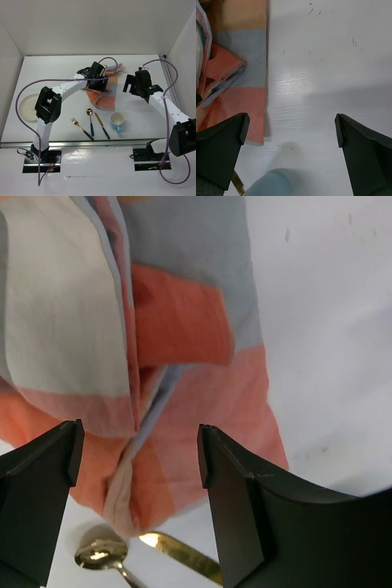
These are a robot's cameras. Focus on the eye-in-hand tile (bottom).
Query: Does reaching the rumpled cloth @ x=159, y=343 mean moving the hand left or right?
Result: right
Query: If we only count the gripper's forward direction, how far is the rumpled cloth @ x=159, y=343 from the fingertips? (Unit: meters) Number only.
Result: 0.044
